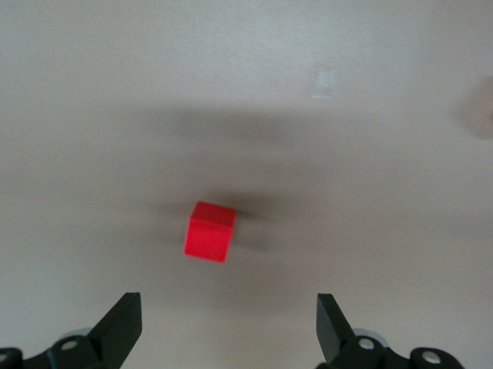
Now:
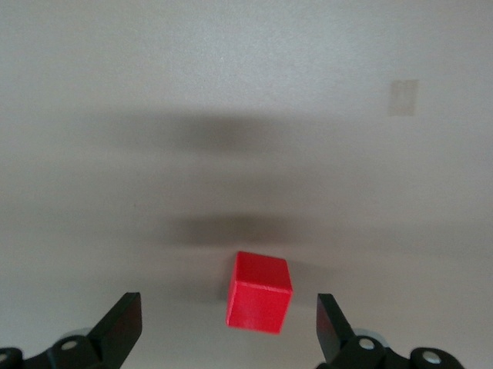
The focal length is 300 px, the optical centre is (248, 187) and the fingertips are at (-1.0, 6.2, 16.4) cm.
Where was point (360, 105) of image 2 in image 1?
[288, 88]
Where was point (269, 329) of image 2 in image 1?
[216, 258]
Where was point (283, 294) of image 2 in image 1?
[226, 230]
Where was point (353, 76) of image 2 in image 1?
[281, 64]
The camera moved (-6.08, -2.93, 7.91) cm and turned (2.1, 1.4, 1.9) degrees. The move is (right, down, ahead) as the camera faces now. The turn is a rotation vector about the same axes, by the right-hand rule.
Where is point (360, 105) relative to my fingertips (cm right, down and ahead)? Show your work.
Match in image 1: (288, 88)
Lens distortion: small
With the camera's turn undone = (288, 88) rotated by (-2.1, -1.4, -1.9) degrees = (277, 99)
Shift in x = 277 − 360 = -83 px
Pixels from centre = 277 − 248 = 29 px
Depth = (focal length × move right − pixels from centre × move ahead) / shift = (300 × (-6.08) − 29 × 7.91) / (-83) = (-1824 − 229.39) / (-83) = -2053.39 / (-83) = 24.7 cm
Right of the camera = (x − centre x) × depth / focal length = (360 − 248) × 24.7 / 300 = 9.2 cm
Down from the camera = (y − centre y) × depth / focal length = (105 − 187) × 24.7 / 300 = -6.8 cm
From the fingertips = (right, down, depth) − fingertips = (9.2, -6.8, 24.7) − (-1.0, 6.2, 16.4) = (10.2, -13.0, 8.3) cm
Between the fingers? no
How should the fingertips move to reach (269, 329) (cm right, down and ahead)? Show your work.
Match in image 1: (216, 258)
Lens distortion: small
With the camera's turn undone = (216, 258) rotated by (-2.1, -1.4, -1.9) degrees = (211, 271)
Shift in x = 211 − 269 = -58 px
Pixels from centre = 211 − 248 = -37 px
Depth = (focal length × move right − pixels from centre × move ahead) / shift = (300 × (-6.08) − (-37) × 7.91) / (-58) = (-1824 − (-292.67)) / (-58) = -1531.33 / (-58) = 26.4 cm
Right of the camera = (x − centre x) × depth / focal length = (269 − 248) × 26.4 / 300 = 1.8 cm
Down from the camera = (y − centre y) × depth / focal length = (329 − 187) × 26.4 / 300 = 12.5 cm
From the fingertips = (right, down, depth) − fingertips = (1.8, 12.5, 26.4) − (-1.0, 6.2, 16.4) = (2.8, 6.3, 10.0) cm
Between the fingers? no
